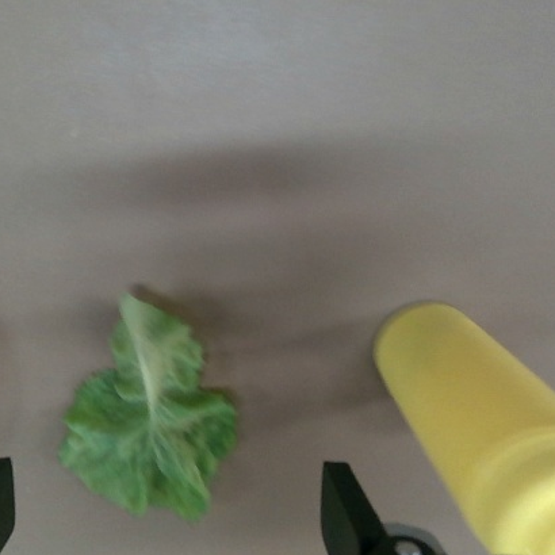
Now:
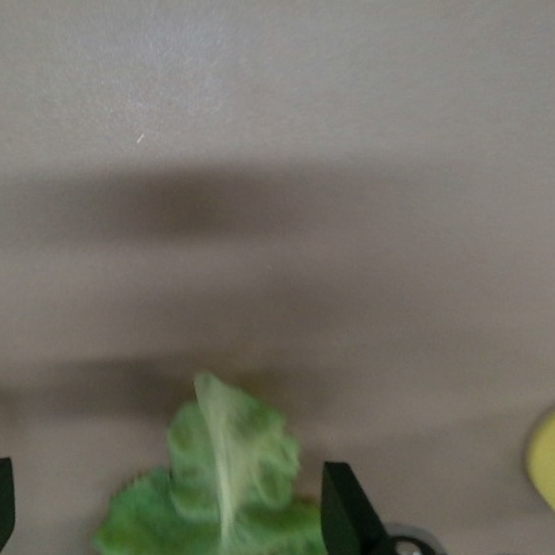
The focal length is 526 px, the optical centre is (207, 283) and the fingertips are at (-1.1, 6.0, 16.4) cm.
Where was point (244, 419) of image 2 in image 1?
[155, 325]
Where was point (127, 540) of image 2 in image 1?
[87, 420]
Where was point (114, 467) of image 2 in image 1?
[77, 369]
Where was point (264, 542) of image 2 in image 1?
[183, 418]
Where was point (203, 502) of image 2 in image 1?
[136, 389]
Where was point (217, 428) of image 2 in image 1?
[135, 332]
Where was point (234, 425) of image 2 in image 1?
[148, 330]
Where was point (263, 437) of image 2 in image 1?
[172, 340]
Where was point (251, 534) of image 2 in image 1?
[172, 411]
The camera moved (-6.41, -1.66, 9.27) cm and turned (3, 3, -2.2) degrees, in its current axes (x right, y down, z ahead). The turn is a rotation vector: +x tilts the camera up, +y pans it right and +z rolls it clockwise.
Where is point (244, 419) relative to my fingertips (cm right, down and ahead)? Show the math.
In image 1: (155, 325)
Lens distortion: small
With the camera's turn undone = (155, 325) rotated by (-3, -3, 2.2) degrees = (125, 351)
Parallax in x = 125 − 244 = -119 px
Pixels from centre = 125 − 207 = -82 px
Depth = (focal length × move right − pixels from centre × move ahead) ÷ parallax = (526 × (-6.41) − (-82) × 9.27) ÷ (-119) = (-3371.66 − (-760.14)) ÷ (-119) = -2611.52 ÷ (-119) = 21.9 cm
Right of the camera = (x − centre x) × depth ÷ focal length = (244 − 207) × 21.9 ÷ 526 = 1.5 cm
Down from the camera = (y − centre y) × depth ÷ focal length = (419 − 283) × 21.9 ÷ 526 = 5.7 cm
Offset = (right, down, depth) − fingertips = (1.5, 5.7, 21.9) − (-1.1, 6.0, 16.4) = (2.6, -0.3, 5.5) cm
Is that point where the fingertips would close? no
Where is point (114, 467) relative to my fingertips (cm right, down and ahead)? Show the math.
In image 1: (77, 369)
Lens distortion: small
With the camera's turn undone = (77, 369) rotated by (-3, -3, 2.2) degrees = (42, 393)
Parallax in y = 393 − 467 = -74 px
Pixels from centre = 393 − 283 = 110 px
Depth = (focal length × move down − pixels from centre × move ahead) ÷ parallax = (526 × (-1.66) − 110 × 9.27) ÷ (-74) = (-873.16 − 1019.7) ÷ (-74) = -1892.86 ÷ (-74) = 25.6 cm
Right of the camera = (x − centre x) × depth ÷ focal length = (114 − 207) × 25.6 ÷ 526 = -4.5 cm
Down from the camera = (y − centre y) × depth ÷ focal length = (467 − 283) × 25.6 ÷ 526 = 9.0 cm
Offset = (right, down, depth) − fingertips = (-4.5, 9.0, 25.6) − (-1.1, 6.0, 16.4) = (-3.4, 3.0, 9.2) cm
Is that point where the fingertips would close? no
